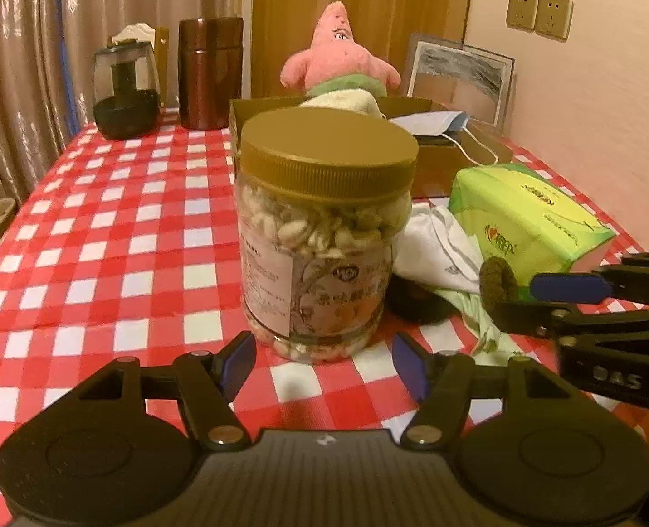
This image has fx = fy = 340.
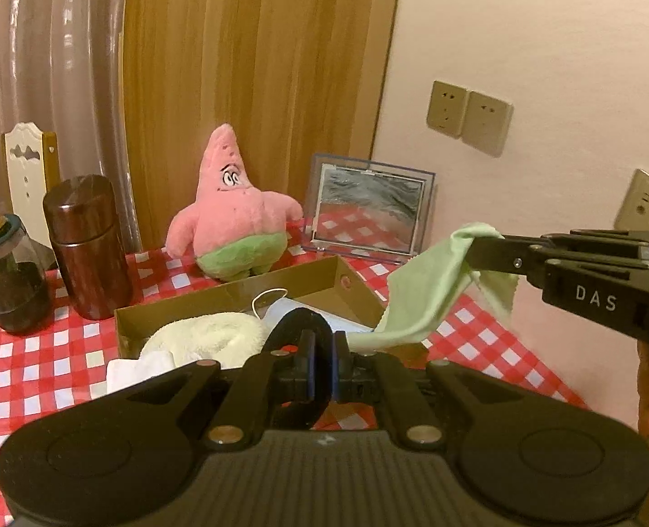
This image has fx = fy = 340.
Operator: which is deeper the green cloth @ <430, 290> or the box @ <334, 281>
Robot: The box
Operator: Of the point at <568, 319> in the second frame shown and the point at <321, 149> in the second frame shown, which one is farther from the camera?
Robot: The point at <321, 149> in the second frame shown
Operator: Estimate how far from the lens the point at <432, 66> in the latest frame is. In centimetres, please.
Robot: 51.9 cm
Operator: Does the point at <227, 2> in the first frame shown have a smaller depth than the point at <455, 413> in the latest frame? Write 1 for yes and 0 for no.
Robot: 0
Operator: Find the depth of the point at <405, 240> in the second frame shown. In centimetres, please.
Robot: 60.4 cm
